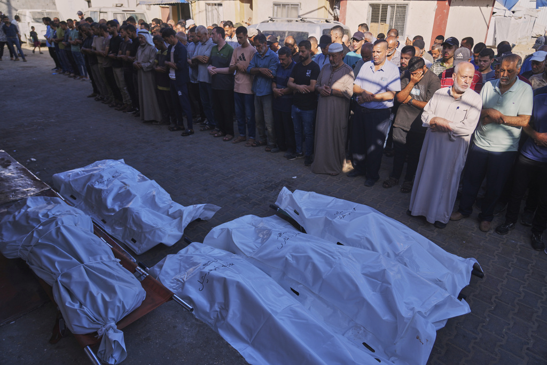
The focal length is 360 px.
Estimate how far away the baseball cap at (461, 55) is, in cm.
403.0
